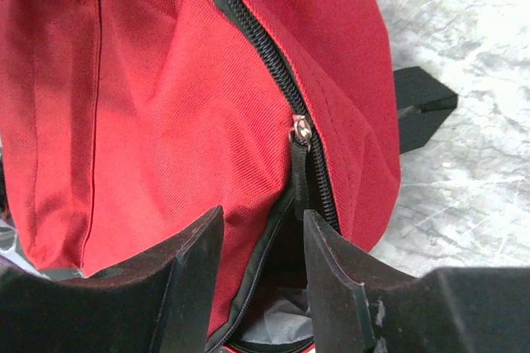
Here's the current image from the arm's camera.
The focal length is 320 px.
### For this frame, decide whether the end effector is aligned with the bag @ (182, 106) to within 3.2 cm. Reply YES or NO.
NO.

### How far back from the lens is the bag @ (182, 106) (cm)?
Approx. 16.7 cm.

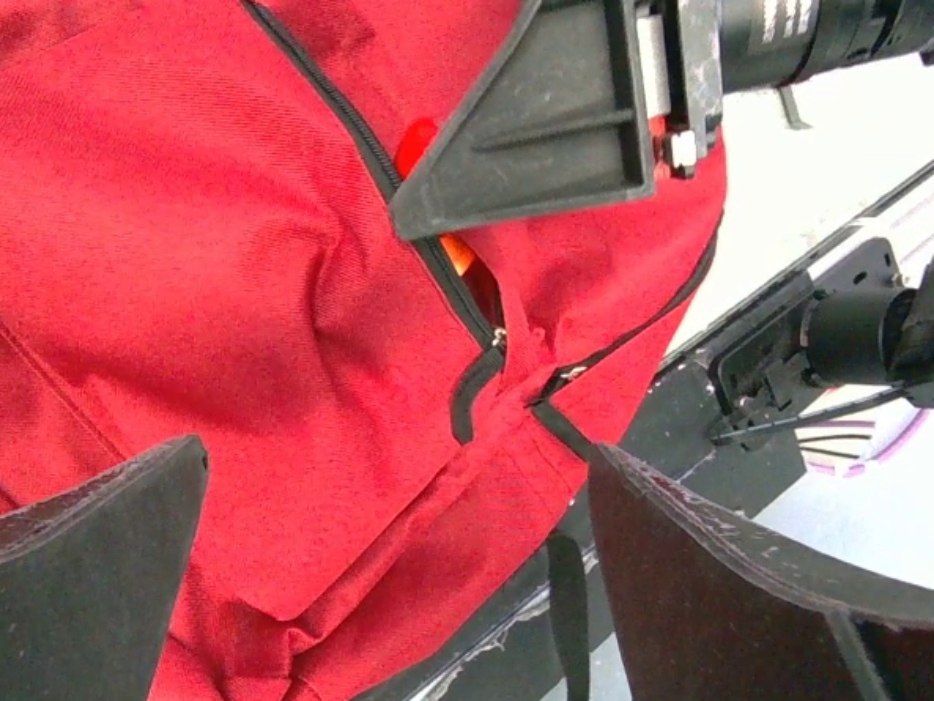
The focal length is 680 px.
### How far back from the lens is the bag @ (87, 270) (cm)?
Approx. 23.5 cm.

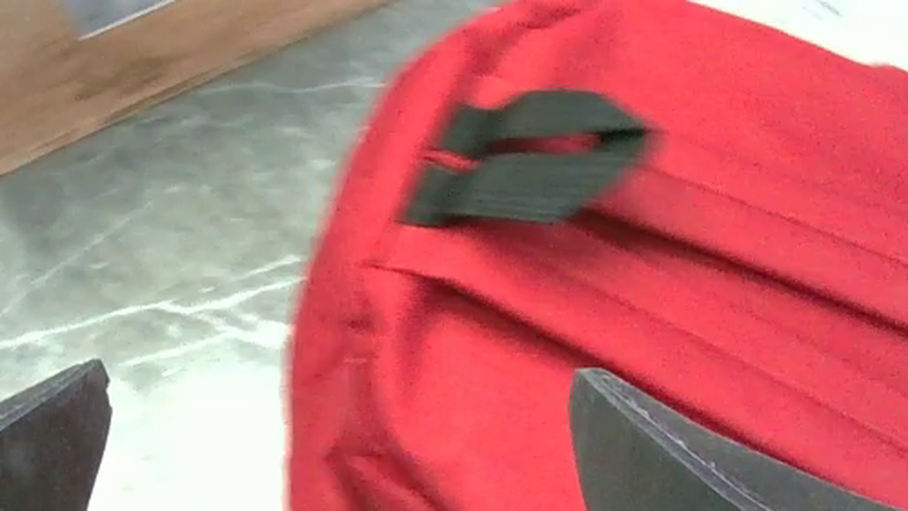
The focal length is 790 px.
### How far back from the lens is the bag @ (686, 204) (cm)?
Approx. 26.6 cm.

